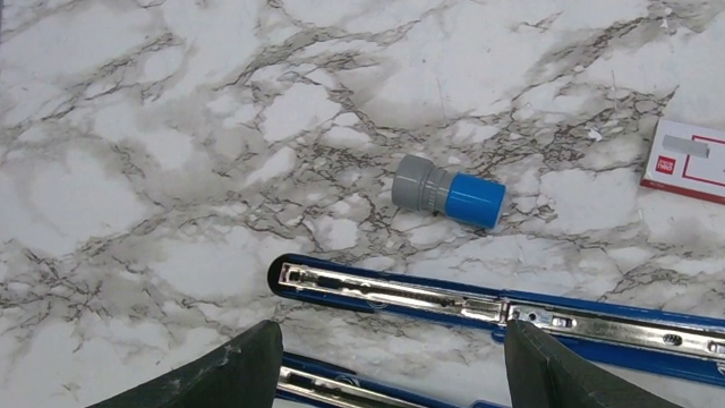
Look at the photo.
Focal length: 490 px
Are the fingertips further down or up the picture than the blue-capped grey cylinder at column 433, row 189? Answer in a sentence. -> The fingertips are further down in the picture.
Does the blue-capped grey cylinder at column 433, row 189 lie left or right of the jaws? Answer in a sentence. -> The lateral correction needed for the blue-capped grey cylinder at column 433, row 189 is to the right.
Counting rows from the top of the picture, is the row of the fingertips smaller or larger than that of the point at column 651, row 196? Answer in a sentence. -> The row number is larger for the fingertips.
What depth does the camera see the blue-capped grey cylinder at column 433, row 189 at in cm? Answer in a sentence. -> From where the picture was taken, the blue-capped grey cylinder at column 433, row 189 is about 28.7cm away.
